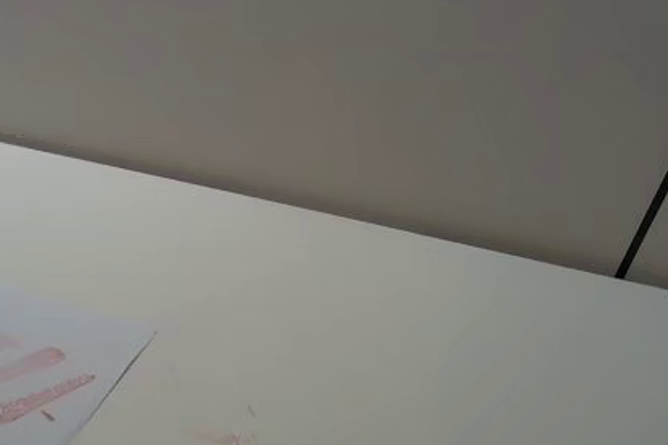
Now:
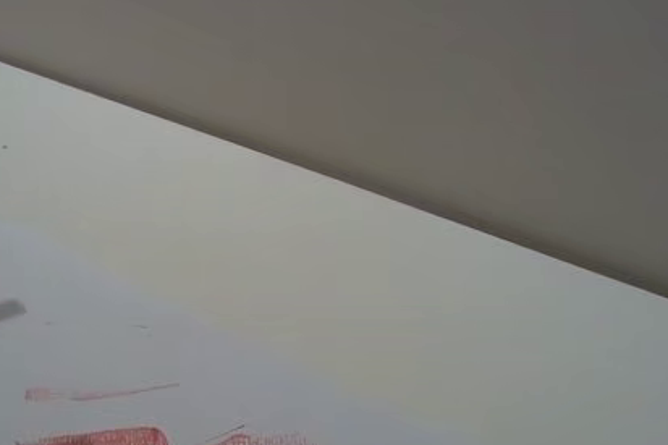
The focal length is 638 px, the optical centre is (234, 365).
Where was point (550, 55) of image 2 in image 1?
[196, 32]
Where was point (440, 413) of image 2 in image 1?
[120, 304]
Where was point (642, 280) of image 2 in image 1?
[312, 199]
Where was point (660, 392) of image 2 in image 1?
[295, 268]
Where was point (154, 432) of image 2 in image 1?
out of view
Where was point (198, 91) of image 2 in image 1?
out of view
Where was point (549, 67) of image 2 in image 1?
[198, 41]
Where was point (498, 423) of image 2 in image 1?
[165, 304]
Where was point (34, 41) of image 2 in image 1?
out of view
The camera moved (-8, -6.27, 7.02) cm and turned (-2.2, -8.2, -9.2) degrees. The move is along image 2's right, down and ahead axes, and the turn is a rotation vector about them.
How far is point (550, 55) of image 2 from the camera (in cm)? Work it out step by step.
Match in image 1: (196, 32)
Lens distortion: small
Without the rotation = (196, 32) rotated by (2.2, 8.2, 9.2) degrees = (345, 3)
Disparity in x = 345 - 550 = -205 px
Pixels from centre = 345 - 234 = 111 px
Depth = (focal length * move right - pixels from centre * move ahead) / disparity = (638 * (-8) - 111 * 7.02) / (-205) = (-5104 - 779.22) / (-205) = -5883.22 / (-205) = 28.7 cm
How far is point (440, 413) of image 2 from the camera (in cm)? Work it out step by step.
Match in image 1: (120, 304)
Lens distortion: small
Without the rotation = (120, 304) rotated by (2.2, 8.2, 9.2) degrees = (225, 270)
Disparity in x = 225 - 440 = -215 px
Pixels from centre = 225 - 234 = -9 px
Depth = (focal length * move right - pixels from centre * move ahead) / disparity = (638 * (-8) - (-9) * 7.02) / (-215) = (-5104 - (-63.18)) / (-215) = -5040.82 / (-215) = 23.4 cm
